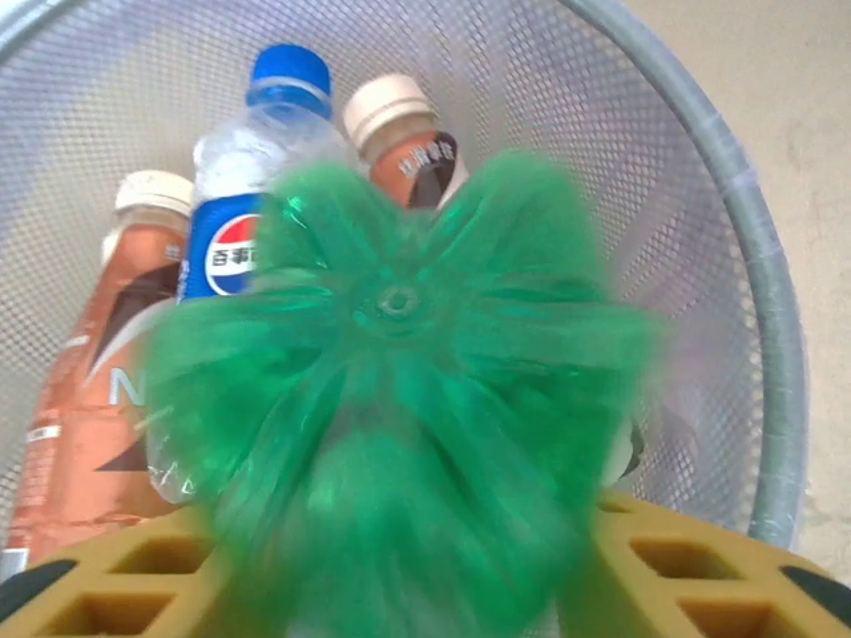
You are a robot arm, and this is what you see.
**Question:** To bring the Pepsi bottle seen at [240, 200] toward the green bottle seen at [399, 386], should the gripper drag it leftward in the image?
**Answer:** No

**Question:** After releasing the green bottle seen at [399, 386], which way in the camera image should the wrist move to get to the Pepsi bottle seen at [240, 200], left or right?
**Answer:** Left

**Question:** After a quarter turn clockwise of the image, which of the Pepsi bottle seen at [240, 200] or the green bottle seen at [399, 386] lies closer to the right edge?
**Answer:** The Pepsi bottle

